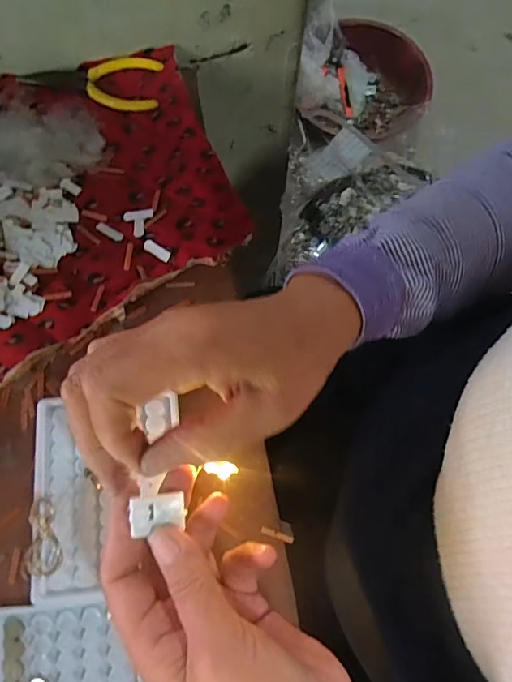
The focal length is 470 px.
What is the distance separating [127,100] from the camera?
41.9cm

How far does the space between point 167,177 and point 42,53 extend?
156 mm

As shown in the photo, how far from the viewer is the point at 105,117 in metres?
0.416

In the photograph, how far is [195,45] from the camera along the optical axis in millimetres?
439

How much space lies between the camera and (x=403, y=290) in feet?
0.884

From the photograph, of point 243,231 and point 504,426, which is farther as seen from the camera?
point 243,231

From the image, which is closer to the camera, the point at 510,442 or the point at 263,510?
the point at 510,442

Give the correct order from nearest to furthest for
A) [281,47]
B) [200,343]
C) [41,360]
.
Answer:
[200,343]
[41,360]
[281,47]

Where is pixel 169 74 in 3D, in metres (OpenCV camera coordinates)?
(-0.075, -0.228, 0.427)

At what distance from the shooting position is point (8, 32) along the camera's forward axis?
0.398 m

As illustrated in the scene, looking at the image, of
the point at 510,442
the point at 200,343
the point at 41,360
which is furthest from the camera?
the point at 41,360

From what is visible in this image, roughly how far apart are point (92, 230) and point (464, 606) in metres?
0.355

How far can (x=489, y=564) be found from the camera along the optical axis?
223 millimetres

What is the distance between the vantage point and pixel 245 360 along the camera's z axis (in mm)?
202

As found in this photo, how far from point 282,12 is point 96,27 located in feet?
0.515

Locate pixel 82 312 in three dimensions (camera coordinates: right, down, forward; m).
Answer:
(-0.128, -0.020, 0.349)

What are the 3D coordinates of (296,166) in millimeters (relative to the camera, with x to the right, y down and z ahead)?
(95, -410, 1165)

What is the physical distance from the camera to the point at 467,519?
0.789 ft

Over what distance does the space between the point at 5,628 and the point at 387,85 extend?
5.125ft

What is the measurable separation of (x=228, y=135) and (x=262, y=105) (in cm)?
4.6

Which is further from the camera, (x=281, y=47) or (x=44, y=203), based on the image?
(x=281, y=47)

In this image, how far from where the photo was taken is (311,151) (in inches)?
49.19

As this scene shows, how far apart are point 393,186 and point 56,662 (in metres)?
0.955
